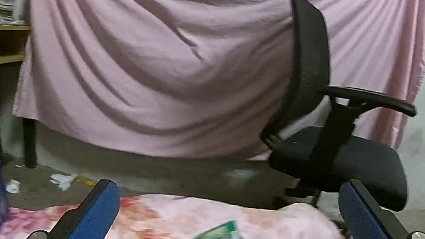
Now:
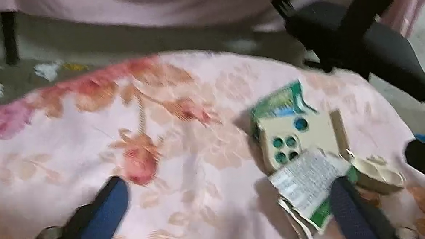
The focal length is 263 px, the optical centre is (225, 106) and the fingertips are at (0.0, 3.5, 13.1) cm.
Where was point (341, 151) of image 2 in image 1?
out of view
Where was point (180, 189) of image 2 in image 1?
out of view
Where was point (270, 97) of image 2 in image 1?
[208, 232]
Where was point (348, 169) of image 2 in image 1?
out of view
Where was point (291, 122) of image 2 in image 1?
out of view
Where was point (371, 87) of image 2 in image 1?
[314, 216]
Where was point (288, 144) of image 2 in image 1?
out of view
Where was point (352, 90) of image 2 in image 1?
[287, 223]
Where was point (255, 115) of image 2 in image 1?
out of view
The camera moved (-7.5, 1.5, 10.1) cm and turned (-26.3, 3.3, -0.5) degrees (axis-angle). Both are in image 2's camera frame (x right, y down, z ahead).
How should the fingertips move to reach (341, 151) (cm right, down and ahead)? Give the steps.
Match in image 1: out of view, so can't triangulate
Depth by eye: about 20.0 cm
Right of the camera: about 9.5 cm
Down from the camera: about 3.7 cm
Offset = (right, down, depth) - fingertips = (9.5, 3.7, 20.0) - (0.0, 3.5, 13.1) = (9.5, 0.2, 6.9) cm
Would the fingertips close on that exact spot? no
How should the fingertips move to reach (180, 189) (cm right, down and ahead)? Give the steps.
Match in image 1: out of view, so can't triangulate
Depth by eye: about 15.0 cm
Right of the camera: about -2.7 cm
Down from the camera: about 4.9 cm
Offset = (right, down, depth) - fingertips = (-2.7, 4.9, 15.0) - (0.0, 3.5, 13.1) = (-2.7, 1.4, 1.9) cm
Would the fingertips close on that exact spot? no
